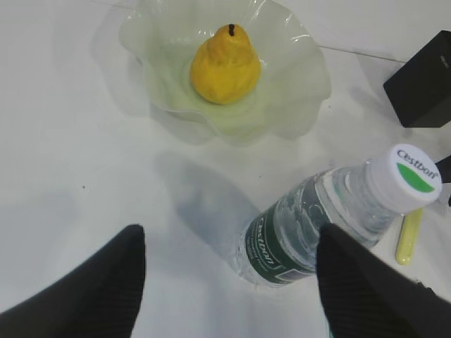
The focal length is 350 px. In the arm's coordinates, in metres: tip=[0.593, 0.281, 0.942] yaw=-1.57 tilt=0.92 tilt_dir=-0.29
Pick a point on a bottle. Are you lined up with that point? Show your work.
Bottle: at (361, 198)
Spot straight below the gripper: (145, 303)
Gap right in the image ~ 0.083 m
Gap up in the image ~ 0.040 m
Image right, in the arm's axes = (cos(yaw), sin(yaw)) = (cos(-1.57), sin(-1.57)) = (0.001, -1.000)
Image up, in the arm's axes = (-sin(yaw), cos(yaw)) = (1.000, 0.001)
Move = gap right * image right + gap up * image up = 0.083 * (0.001, -1.000) + 0.040 * (1.000, 0.001) = (0.040, -0.083) m
Target = tip + move = (0.593, 0.281) + (0.040, -0.083) = (0.633, 0.198) m
Distance to move = sqrt(0.040**2 + (-0.083)**2) = 0.092 m
Lined up (within 0.02 m)? 0.092 >= 0.02, so no
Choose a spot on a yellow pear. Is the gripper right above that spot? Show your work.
Yellow pear: at (226, 68)
Spot straight below the gripper: (145, 303)
Gap right in the image ~ 0.042 m
Gap up in the image ~ 0.204 m
Image right, in the arm's axes = (cos(yaw), sin(yaw)) = (cos(-1.57), sin(-1.57)) = (0.001, -1.000)
Image up, in the arm's axes = (-sin(yaw), cos(yaw)) = (1.000, 0.001)
Move = gap right * image right + gap up * image up = 0.042 * (0.001, -1.000) + 0.204 * (1.000, 0.001) = (0.204, -0.042) m
Target = tip + move = (0.593, 0.281) + (0.204, -0.042) = (0.797, 0.239) m
Distance to move = sqrt(0.204**2 + (-0.042)**2) = 0.208 m
Lined up (within 0.02 m)? 0.208 >= 0.02, so no
